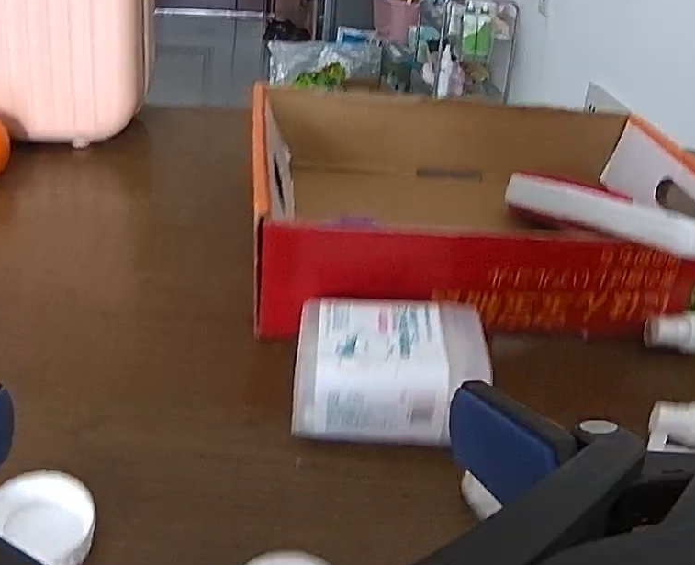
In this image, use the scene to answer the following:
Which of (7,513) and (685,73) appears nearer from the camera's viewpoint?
(7,513)

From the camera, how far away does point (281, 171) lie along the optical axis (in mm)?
465

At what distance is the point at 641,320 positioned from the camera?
1.255ft

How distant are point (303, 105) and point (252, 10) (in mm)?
4391

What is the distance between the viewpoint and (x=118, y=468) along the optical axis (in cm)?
27.1

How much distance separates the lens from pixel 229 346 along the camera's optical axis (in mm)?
351

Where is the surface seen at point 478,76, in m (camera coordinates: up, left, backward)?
(0.632, -0.425, -2.066)

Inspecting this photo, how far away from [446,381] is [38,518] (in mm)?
169

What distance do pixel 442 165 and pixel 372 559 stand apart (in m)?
0.371

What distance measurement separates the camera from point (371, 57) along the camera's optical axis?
106.24 inches

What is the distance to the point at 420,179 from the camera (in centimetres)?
55.3

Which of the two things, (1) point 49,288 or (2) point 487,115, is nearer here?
(1) point 49,288

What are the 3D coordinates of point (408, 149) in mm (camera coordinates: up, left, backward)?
(106, -50, -546)

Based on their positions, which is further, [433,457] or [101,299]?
[101,299]

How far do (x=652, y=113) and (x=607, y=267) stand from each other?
44.47 inches

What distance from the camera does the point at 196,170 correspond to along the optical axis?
0.522 m

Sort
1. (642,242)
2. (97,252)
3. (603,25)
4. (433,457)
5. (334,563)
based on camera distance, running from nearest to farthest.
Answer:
(334,563) → (433,457) → (642,242) → (97,252) → (603,25)

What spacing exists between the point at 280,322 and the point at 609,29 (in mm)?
1433

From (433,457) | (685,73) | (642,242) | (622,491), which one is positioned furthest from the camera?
(685,73)

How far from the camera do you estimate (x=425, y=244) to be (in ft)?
1.087

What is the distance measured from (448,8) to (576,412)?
1837 millimetres

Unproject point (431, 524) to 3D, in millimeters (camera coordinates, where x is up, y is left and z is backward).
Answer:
(-99, -37, -269)

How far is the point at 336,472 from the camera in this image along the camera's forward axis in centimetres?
28.7
